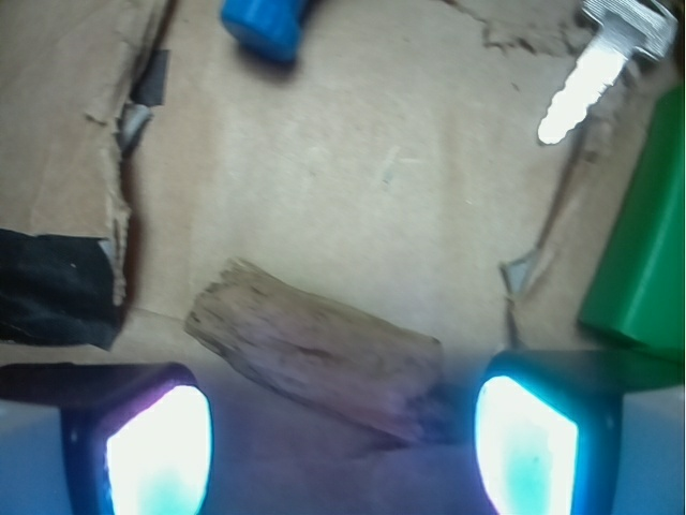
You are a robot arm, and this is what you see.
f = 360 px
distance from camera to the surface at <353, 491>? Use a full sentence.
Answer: The surface at <353, 491> sits 3.3 in from the camera.
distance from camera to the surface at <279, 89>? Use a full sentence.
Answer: The surface at <279, 89> sits 3.4 in from the camera.
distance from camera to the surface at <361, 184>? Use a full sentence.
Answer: The surface at <361, 184> sits 3.4 in from the camera.
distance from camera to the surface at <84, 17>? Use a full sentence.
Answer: The surface at <84, 17> sits 3.4 in from the camera.
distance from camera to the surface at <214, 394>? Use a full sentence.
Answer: The surface at <214, 394> sits 3.4 in from the camera.
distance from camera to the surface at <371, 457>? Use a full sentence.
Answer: The surface at <371, 457> sits 3.3 in from the camera.
